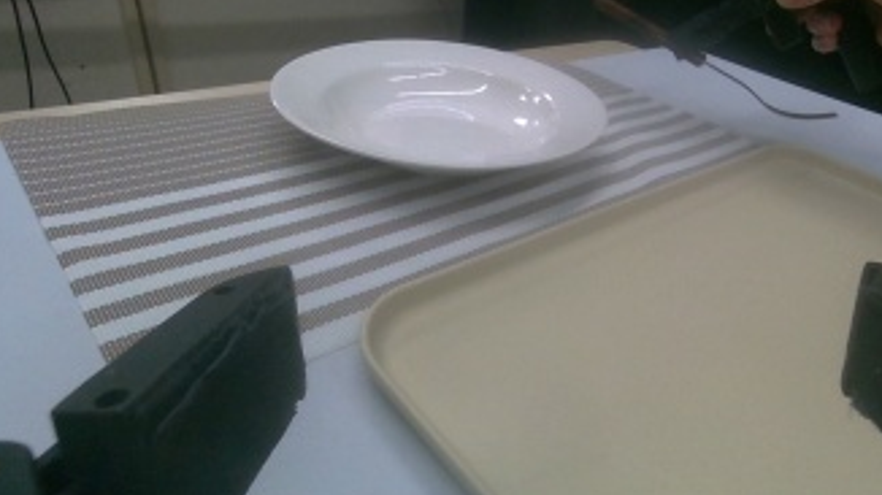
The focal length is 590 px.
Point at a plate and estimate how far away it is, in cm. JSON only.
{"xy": [423, 104], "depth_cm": 42.8}
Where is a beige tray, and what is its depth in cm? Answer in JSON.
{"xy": [607, 366], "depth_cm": 24.0}
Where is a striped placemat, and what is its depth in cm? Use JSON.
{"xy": [190, 193], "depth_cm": 30.6}
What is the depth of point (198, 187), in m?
0.31
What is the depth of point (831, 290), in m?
0.31
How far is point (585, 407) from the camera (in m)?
0.22
